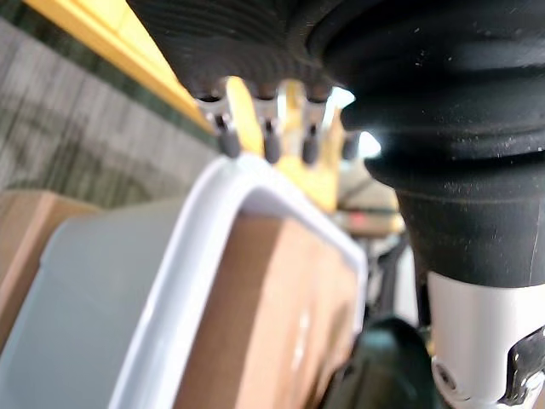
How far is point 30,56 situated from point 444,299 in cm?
63.6

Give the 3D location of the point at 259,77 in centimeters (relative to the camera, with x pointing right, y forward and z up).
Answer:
(-0.7, 8.7, 4.6)

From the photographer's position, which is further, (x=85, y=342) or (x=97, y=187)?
(x=97, y=187)

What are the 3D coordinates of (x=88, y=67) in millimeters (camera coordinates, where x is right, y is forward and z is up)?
(-364, 492, 275)

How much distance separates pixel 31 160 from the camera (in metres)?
0.429

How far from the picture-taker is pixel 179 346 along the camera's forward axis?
12.6 centimetres

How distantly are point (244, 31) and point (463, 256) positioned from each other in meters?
0.086

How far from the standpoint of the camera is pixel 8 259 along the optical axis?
27.5 cm

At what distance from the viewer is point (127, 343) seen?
0.407ft

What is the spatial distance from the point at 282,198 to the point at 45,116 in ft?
1.582

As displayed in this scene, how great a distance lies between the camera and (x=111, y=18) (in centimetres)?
35.3

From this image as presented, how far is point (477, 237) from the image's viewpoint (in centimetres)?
6.7

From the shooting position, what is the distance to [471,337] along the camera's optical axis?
8.6 centimetres

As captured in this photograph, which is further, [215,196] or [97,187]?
[97,187]

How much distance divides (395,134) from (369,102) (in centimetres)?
1.1

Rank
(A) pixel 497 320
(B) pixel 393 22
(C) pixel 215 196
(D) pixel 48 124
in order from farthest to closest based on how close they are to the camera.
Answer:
(D) pixel 48 124 > (C) pixel 215 196 > (A) pixel 497 320 > (B) pixel 393 22

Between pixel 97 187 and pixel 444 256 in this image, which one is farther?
pixel 97 187

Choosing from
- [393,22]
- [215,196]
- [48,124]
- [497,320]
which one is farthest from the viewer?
[48,124]

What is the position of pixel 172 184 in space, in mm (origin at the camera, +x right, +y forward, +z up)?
(-277, 667, 71)

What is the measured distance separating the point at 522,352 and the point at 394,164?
79mm

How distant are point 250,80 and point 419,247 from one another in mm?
80

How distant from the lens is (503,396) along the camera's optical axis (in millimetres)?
95

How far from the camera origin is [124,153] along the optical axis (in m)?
0.560
